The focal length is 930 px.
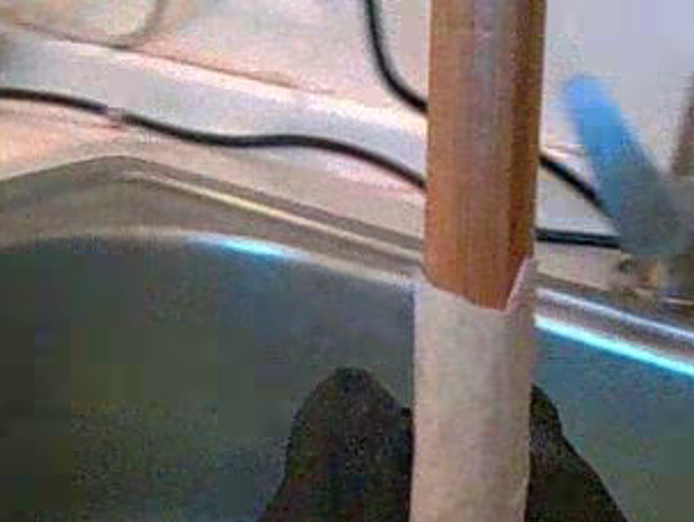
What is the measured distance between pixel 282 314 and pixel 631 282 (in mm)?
140

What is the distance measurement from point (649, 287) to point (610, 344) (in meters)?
0.040

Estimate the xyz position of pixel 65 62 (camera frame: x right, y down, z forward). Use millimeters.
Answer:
(-156, -108, 518)

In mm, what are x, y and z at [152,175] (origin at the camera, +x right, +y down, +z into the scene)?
(-89, -38, 423)

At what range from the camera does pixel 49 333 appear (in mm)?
360

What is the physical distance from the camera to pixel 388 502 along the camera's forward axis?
2.74 inches

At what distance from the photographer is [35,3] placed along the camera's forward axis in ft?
1.730

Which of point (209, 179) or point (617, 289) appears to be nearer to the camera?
point (617, 289)

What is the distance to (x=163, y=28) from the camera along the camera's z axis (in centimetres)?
50.0

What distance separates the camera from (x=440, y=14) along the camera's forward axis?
0.215 feet

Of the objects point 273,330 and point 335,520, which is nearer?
point 335,520

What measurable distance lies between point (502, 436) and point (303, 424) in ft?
0.084

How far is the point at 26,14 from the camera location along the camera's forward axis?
532mm

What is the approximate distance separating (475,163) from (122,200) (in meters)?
0.353

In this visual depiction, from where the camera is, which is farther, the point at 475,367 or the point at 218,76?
the point at 218,76

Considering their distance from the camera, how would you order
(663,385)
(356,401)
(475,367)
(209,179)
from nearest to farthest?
(475,367), (356,401), (663,385), (209,179)

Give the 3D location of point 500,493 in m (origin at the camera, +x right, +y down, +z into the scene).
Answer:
(0.011, 0.016, 0.062)

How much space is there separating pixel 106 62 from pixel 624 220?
303 mm

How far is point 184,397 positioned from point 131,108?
0.611ft

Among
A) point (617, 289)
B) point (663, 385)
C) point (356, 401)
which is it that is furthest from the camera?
point (617, 289)

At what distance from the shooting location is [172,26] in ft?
1.633

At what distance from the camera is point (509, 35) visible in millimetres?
63

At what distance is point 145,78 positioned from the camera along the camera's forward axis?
49.7 cm
